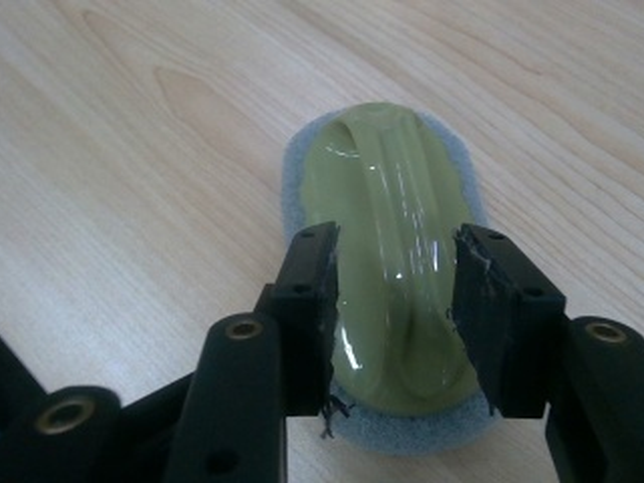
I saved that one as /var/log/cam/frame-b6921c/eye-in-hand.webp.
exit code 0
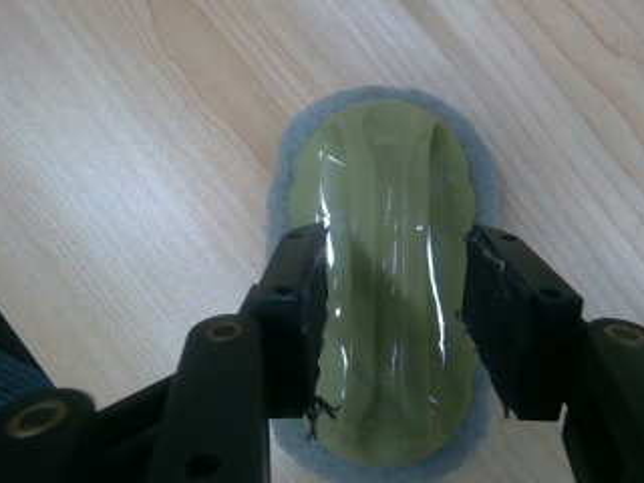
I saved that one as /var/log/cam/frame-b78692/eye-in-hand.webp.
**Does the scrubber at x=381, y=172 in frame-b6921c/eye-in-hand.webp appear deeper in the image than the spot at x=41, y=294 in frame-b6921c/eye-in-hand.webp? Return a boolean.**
False

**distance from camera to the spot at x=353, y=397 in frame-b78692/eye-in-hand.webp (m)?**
Measured from the camera, the spot at x=353, y=397 in frame-b78692/eye-in-hand.webp is 0.123 m away.

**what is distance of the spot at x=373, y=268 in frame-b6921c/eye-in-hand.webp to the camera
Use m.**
The camera depth at the spot at x=373, y=268 in frame-b6921c/eye-in-hand.webp is 0.142 m.

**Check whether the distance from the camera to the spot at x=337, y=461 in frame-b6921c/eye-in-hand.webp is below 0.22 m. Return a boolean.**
True

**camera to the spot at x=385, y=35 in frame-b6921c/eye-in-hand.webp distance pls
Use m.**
The spot at x=385, y=35 in frame-b6921c/eye-in-hand.webp is at a depth of 0.229 m.

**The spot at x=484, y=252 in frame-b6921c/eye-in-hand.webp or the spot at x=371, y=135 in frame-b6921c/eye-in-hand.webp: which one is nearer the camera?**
Weighing the spot at x=484, y=252 in frame-b6921c/eye-in-hand.webp against the spot at x=371, y=135 in frame-b6921c/eye-in-hand.webp for camera distance, the nearer is the spot at x=484, y=252 in frame-b6921c/eye-in-hand.webp.

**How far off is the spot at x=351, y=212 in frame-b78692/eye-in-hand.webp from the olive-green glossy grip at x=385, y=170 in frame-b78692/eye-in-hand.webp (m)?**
The direct distance between the olive-green glossy grip at x=385, y=170 in frame-b78692/eye-in-hand.webp and the spot at x=351, y=212 in frame-b78692/eye-in-hand.webp works out to 0.016 m.

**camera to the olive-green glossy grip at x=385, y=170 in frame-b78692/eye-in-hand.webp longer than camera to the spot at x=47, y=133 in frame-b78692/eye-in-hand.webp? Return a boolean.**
False

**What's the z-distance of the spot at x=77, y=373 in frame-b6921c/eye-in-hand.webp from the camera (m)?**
Looking through the camera, the spot at x=77, y=373 in frame-b6921c/eye-in-hand.webp is about 0.172 m away.

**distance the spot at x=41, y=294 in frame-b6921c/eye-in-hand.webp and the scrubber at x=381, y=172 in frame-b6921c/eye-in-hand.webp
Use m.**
The estimated distance from the scrubber at x=381, y=172 in frame-b6921c/eye-in-hand.webp to the spot at x=41, y=294 in frame-b6921c/eye-in-hand.webp is 0.145 m.

